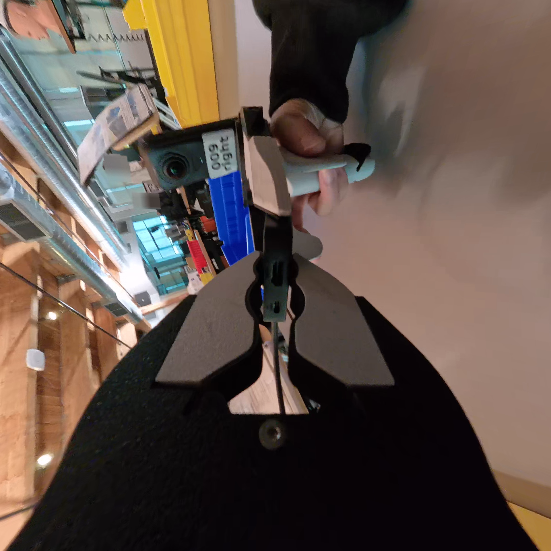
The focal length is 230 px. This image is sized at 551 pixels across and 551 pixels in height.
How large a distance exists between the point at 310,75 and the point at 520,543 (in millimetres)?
238

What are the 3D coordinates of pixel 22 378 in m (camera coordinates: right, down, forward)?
(-2.996, 1.220, 2.741)

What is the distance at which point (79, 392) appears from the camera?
374.0 cm

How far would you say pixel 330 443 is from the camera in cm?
4.8

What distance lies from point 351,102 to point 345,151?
0.184ft

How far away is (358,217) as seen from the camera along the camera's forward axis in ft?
0.89

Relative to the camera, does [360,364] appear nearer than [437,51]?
Yes

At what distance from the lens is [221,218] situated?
1.847 ft

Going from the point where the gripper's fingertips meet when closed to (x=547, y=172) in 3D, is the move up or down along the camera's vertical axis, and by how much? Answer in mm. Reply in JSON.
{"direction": "up", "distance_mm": 46}

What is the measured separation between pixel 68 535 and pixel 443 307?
255mm

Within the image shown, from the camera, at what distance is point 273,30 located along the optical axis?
0.18 meters

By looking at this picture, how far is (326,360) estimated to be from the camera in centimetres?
6.9

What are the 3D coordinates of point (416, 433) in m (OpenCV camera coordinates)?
(0.032, 0.036, 0.052)

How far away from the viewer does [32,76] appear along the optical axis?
4.55 m

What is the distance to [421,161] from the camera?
0.608 ft

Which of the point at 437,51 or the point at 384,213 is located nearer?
the point at 437,51

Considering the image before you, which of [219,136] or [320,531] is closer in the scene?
[320,531]

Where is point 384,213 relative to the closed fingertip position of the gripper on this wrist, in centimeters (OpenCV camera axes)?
(11.2, -5.2, 9.3)

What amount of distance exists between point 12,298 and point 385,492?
489.3 centimetres

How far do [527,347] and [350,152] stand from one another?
0.20 metres

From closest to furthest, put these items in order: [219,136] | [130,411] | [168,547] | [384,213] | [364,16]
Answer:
[168,547] → [130,411] → [364,16] → [219,136] → [384,213]

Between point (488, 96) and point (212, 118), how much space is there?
0.64 m

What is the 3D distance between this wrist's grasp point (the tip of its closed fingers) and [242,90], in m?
0.45

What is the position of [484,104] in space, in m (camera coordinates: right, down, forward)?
(0.127, -0.104, 0.141)

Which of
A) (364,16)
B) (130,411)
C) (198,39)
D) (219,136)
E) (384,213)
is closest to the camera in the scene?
(130,411)

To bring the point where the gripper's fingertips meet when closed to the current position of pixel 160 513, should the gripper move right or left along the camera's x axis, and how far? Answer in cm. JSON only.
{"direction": "left", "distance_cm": 1.9}

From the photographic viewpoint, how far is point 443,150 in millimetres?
169
